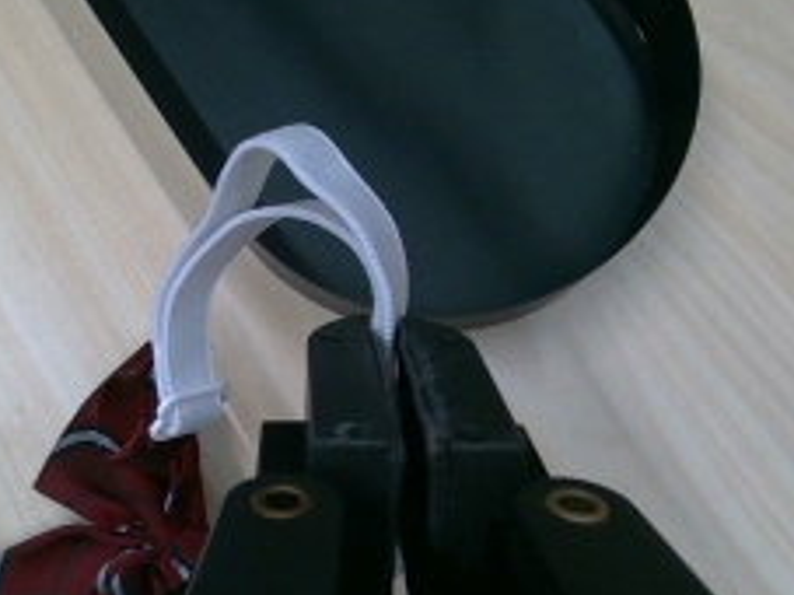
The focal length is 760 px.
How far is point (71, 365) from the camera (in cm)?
24.7
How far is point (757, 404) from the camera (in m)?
0.23
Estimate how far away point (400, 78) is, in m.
0.26
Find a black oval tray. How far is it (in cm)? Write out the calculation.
Location: (463, 33)
Opposite edges: (162, 112), (694, 112)
Size in pixels = 694 - 162 = 532 px
Actual size ≈ 17.3 cm
Distance from the camera = focal length × actual size / size in pixels = 760 × 17.3 / 532 = 24.7 cm
